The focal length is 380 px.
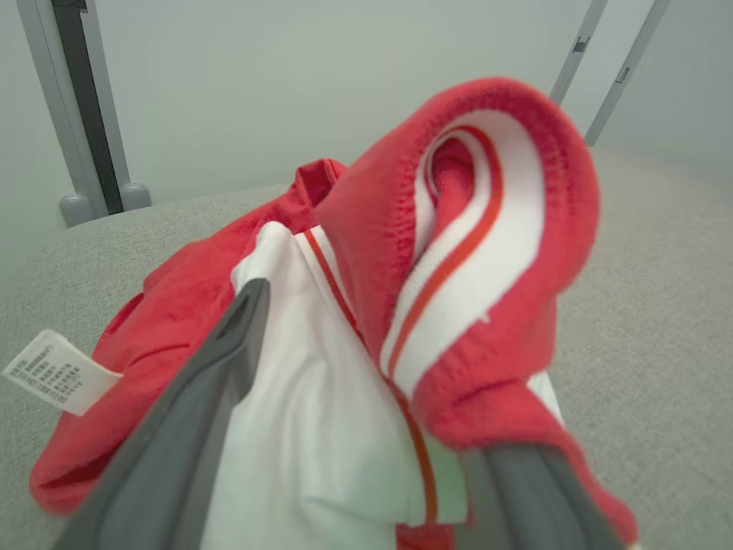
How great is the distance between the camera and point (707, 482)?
0.640 feet

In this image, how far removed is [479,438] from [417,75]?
751mm

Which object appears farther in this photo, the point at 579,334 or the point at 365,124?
the point at 365,124

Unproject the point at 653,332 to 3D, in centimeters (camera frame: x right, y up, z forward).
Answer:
(20.6, -4.1, 27.3)

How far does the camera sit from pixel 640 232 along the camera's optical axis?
0.392 metres

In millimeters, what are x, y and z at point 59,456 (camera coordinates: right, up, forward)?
(-109, -65, 123)

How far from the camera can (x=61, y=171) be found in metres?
0.460

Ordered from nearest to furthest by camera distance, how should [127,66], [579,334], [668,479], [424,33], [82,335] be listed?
1. [668,479]
2. [82,335]
3. [579,334]
4. [127,66]
5. [424,33]

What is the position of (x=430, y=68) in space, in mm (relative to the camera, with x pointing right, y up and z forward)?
(119, 391, 703)

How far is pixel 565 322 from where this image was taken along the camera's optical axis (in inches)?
10.41

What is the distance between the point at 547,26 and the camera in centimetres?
80.6

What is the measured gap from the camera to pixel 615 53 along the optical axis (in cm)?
85.2

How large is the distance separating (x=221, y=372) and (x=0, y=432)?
204 mm

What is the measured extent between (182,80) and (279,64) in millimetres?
143

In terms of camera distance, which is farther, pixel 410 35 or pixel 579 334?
pixel 410 35

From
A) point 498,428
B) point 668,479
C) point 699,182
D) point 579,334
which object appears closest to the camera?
point 498,428

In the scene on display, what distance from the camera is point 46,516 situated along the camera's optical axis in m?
0.147

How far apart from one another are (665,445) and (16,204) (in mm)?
692

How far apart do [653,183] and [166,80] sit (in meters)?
0.687

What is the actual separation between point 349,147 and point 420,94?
17.6 centimetres

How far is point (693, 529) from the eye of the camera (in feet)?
0.577

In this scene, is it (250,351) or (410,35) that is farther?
(410,35)

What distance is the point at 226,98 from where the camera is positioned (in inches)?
20.88
